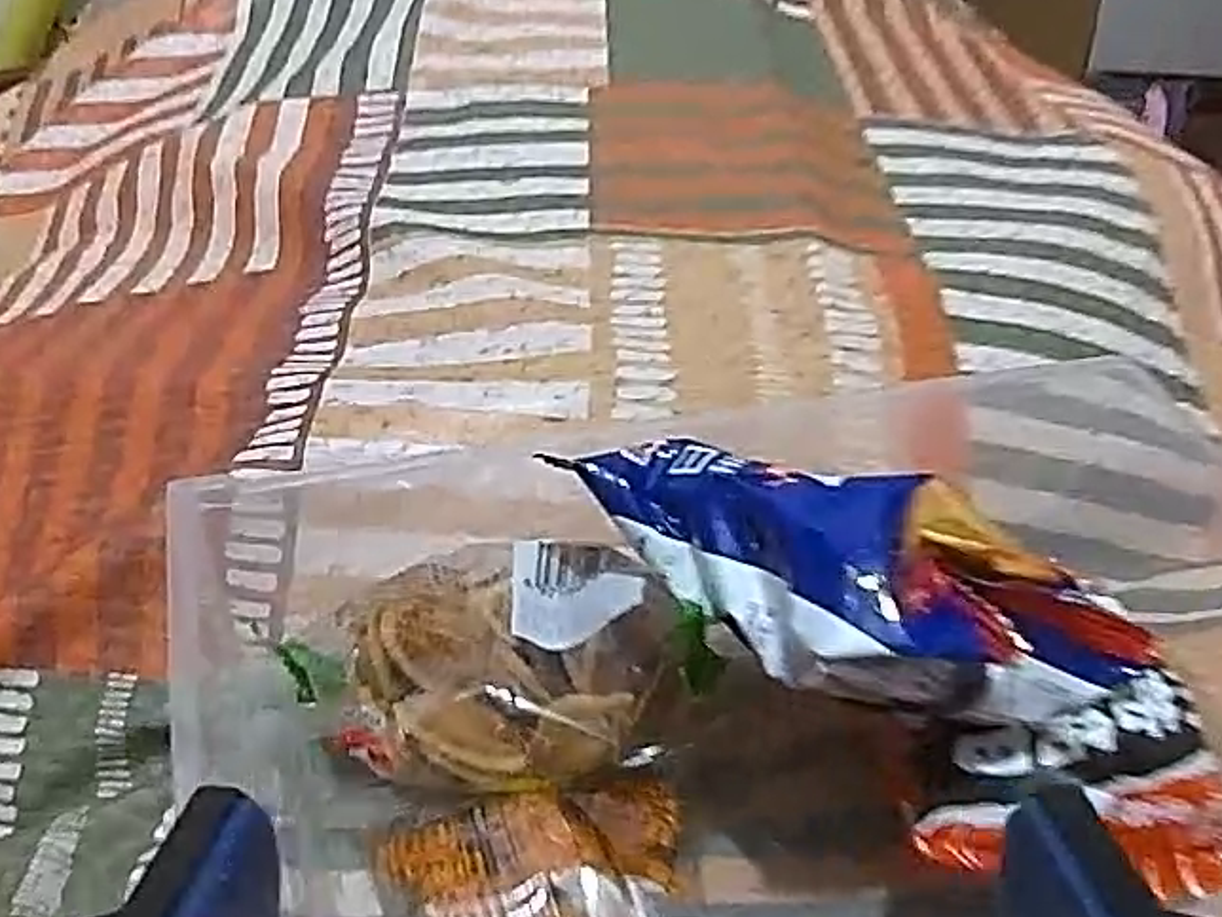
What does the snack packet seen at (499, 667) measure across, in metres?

0.054 metres.

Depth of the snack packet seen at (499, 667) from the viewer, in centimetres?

24.4 centimetres.

